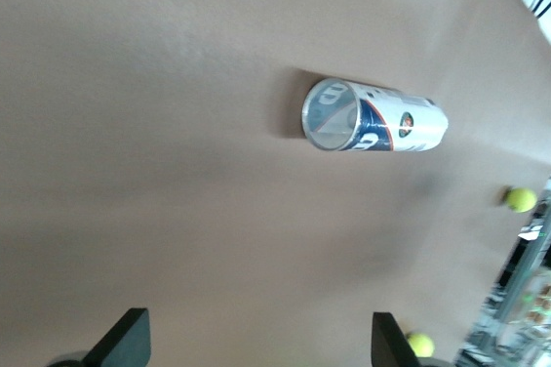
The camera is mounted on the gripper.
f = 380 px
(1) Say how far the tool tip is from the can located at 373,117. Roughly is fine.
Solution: 29 cm
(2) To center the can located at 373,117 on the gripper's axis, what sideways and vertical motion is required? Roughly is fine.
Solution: right by 10 cm, up by 12 cm
